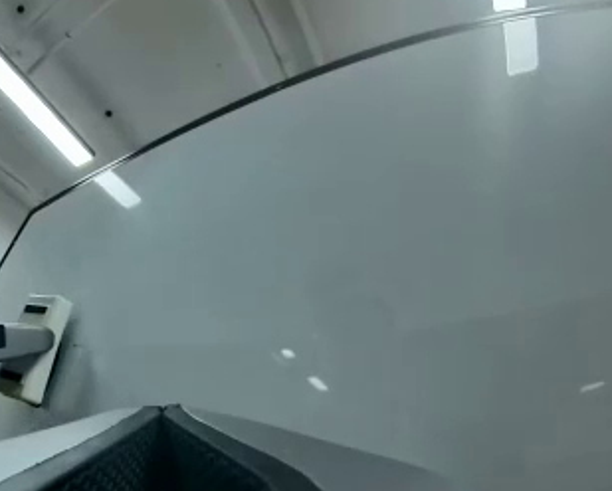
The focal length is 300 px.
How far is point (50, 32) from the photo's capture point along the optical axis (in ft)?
4.30

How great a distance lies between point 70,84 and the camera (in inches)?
65.95

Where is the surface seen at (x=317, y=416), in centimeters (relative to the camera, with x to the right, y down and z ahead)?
(1.2, 9.2, 15.8)

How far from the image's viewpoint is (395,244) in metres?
0.21

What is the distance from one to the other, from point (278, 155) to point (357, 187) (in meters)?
0.10

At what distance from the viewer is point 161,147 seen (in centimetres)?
42.8

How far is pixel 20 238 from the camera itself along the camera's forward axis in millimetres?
461

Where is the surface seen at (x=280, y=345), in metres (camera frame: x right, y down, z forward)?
(-0.014, 0.063, 0.189)

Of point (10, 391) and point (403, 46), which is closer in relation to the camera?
point (10, 391)

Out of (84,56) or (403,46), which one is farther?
(84,56)

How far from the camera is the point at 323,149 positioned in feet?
0.96

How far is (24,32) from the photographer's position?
1.19 m

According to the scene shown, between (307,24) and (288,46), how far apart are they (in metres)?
0.20

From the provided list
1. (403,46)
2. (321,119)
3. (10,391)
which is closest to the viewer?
(10,391)

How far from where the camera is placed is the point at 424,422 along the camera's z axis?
0.15 metres

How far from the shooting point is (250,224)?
26.2 cm

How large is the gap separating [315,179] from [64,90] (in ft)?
8.52

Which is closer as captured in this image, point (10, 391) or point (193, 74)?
point (10, 391)

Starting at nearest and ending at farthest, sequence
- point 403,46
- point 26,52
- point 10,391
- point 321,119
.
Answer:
point 10,391 < point 321,119 < point 403,46 < point 26,52

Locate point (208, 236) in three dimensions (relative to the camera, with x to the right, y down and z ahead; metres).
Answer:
(-0.088, -0.009, 0.269)

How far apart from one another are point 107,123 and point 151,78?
22.78 inches

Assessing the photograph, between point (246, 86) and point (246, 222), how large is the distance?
2.28m

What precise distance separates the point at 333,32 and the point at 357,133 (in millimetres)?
2184
